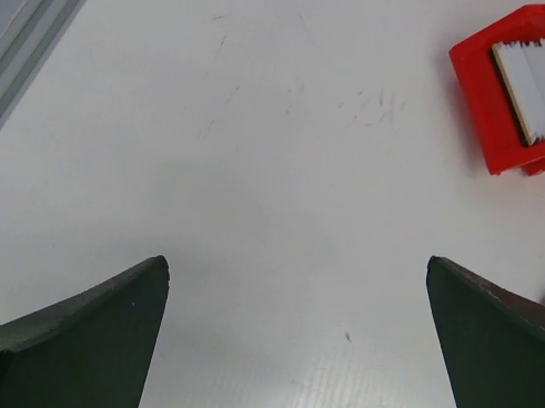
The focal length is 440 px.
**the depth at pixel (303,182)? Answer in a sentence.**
The range from the camera to pixel (303,182) is 34.6 cm.

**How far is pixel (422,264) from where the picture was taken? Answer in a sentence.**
Measured from the camera, pixel (422,264) is 33.3 cm away.

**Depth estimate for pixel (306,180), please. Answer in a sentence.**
The depth of pixel (306,180) is 34.7 cm.

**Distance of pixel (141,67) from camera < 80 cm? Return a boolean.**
true

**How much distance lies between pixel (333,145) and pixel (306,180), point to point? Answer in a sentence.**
The vector from pixel (333,145) to pixel (306,180) has a length of 3.9 cm.

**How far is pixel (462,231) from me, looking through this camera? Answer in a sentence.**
In camera coordinates, pixel (462,231) has a depth of 34.6 cm.

